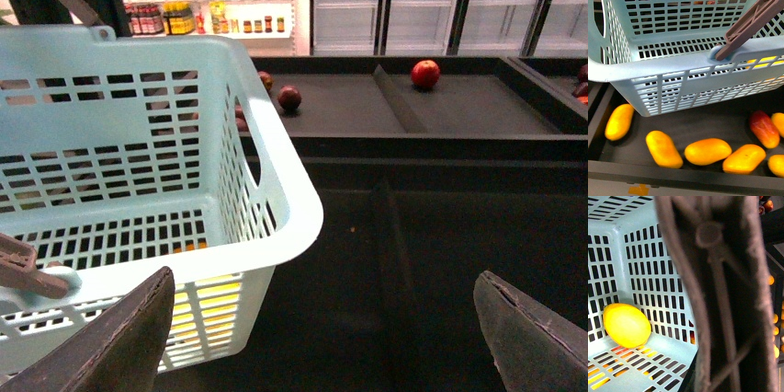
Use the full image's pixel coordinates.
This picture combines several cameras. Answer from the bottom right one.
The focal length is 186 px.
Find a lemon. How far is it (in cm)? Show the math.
Position in the image: (627, 325)
Endpoints: (607, 305), (644, 343)
Span in the image = √((644 − 607)² + (343 − 305)²) = 53 px
True span ≈ 8.6 cm
Distance = focal length × true span ÷ span in the image = 186 × 8.6 ÷ 53 = 30.2 cm
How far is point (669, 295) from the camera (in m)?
0.288
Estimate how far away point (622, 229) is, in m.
0.295
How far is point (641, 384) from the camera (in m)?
0.242
